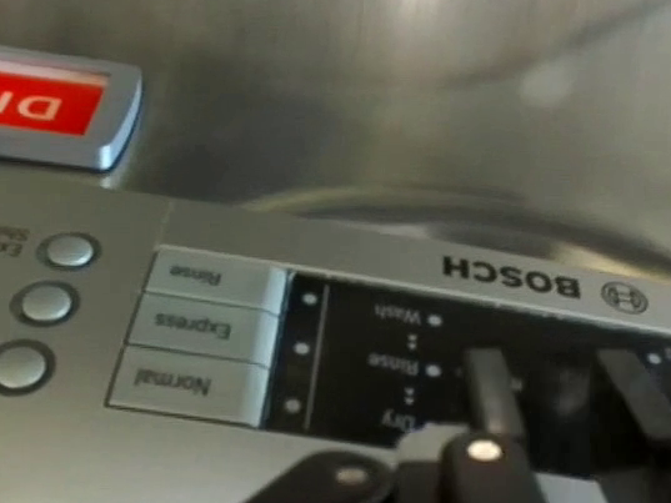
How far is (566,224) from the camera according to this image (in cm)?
28.7

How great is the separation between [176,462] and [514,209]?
0.512ft

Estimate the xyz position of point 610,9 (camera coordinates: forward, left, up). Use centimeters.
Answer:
(49.5, -14.7, 12.9)

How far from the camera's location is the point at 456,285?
21.3 cm

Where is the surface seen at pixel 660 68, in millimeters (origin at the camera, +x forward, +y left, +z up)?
(432, -153, 86)

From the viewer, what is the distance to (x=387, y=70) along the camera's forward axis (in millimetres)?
369

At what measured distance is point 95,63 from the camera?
0.283 m

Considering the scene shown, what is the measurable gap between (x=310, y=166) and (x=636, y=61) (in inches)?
8.55

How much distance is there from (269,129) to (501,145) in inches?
3.33

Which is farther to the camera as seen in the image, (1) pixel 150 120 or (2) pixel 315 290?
(1) pixel 150 120

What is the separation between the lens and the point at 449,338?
0.659ft

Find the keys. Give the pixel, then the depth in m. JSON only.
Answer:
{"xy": [201, 332], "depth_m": 0.190}

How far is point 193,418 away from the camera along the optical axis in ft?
0.576

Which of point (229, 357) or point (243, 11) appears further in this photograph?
point (243, 11)

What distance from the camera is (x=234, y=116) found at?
1.011 ft

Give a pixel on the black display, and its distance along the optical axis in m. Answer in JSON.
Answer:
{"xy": [357, 335], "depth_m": 0.197}

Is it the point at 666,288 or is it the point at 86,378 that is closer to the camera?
the point at 86,378

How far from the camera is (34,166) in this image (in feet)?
0.796

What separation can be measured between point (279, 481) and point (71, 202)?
0.396 ft
